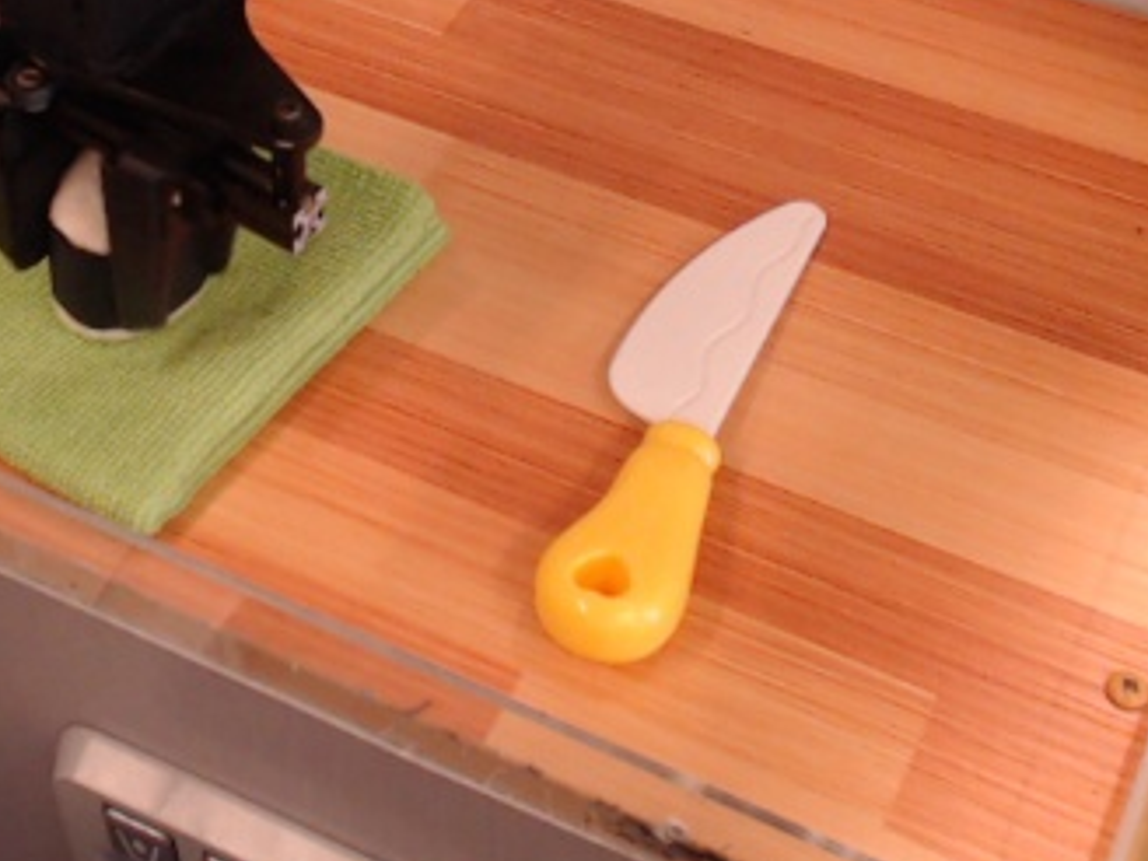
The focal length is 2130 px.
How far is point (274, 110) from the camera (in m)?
0.38
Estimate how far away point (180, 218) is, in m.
0.40
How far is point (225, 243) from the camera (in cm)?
43.2
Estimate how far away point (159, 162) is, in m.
0.39
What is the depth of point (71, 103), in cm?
40.8
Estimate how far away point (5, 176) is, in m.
0.42
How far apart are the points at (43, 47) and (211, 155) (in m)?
0.04
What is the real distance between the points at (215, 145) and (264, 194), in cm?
1.5
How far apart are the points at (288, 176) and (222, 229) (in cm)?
4.7
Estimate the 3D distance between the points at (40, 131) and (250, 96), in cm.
6.8
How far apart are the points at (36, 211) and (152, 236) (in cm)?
4.7
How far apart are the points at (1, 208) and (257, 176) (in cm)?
6.4
